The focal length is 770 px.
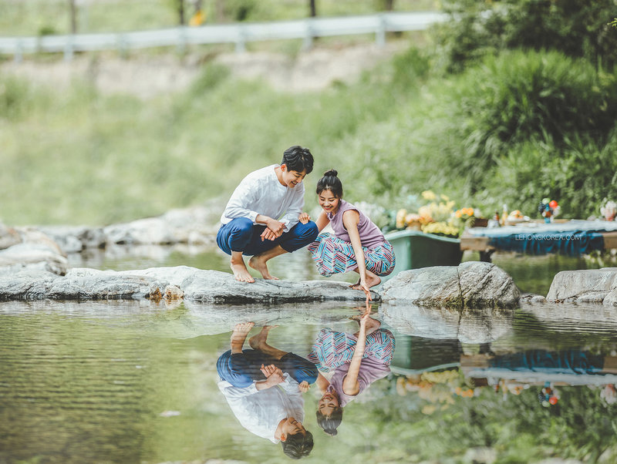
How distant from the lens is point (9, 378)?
13.2ft

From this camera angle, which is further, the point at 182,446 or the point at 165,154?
the point at 165,154

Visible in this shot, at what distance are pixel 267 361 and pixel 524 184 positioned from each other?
893 cm

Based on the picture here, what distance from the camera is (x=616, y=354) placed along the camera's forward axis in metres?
4.59

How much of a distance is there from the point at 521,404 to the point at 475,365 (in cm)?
76

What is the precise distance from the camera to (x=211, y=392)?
3.81 m

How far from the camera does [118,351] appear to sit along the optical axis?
4719mm

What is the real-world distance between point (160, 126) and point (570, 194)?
56.3ft

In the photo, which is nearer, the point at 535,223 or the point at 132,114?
the point at 535,223

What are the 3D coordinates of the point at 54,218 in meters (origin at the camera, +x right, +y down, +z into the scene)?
(-6.94, -0.37, 21.00)

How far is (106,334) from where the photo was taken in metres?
5.31

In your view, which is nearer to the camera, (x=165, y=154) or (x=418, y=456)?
(x=418, y=456)

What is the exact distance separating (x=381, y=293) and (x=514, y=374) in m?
3.13

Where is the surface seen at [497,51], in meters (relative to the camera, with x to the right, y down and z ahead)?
(4.08, -3.91, 16.62)

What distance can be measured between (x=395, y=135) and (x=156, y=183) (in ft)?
30.3

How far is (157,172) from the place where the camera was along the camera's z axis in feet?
74.8

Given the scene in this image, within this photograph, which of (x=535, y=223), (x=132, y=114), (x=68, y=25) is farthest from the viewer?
(x=68, y=25)

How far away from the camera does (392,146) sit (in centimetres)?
1568

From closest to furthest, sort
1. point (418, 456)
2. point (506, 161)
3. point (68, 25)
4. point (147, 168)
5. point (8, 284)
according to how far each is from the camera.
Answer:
1. point (418, 456)
2. point (8, 284)
3. point (506, 161)
4. point (147, 168)
5. point (68, 25)

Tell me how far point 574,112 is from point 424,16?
12.2 meters

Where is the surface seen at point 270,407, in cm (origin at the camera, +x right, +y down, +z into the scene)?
(-18, 82, 359)

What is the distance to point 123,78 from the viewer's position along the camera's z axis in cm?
2872

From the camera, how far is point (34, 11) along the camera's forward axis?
163 ft
